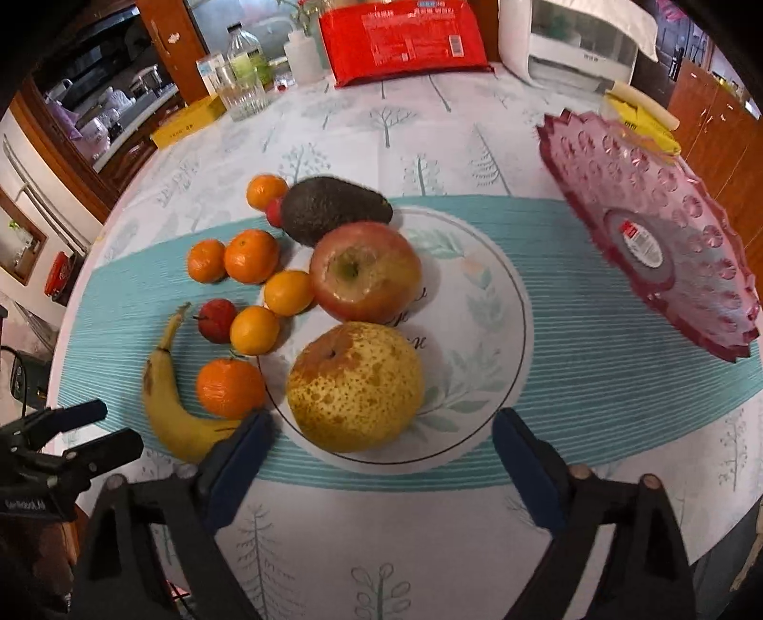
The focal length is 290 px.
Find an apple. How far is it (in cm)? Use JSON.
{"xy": [364, 265], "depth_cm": 15.5}
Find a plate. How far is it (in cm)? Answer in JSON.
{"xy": [467, 324], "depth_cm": 19.0}
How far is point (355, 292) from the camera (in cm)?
15.6
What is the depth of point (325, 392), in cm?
12.5
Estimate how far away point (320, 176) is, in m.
0.19
